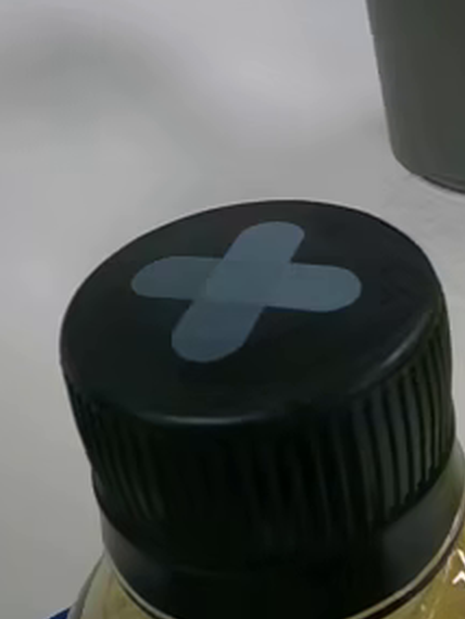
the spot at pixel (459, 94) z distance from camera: 42.4 cm.
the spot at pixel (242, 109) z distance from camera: 59.5 cm.
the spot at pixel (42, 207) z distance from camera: 52.7 cm.
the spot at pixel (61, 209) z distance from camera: 52.1 cm.
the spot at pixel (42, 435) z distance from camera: 36.9 cm.
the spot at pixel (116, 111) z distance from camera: 62.3 cm.
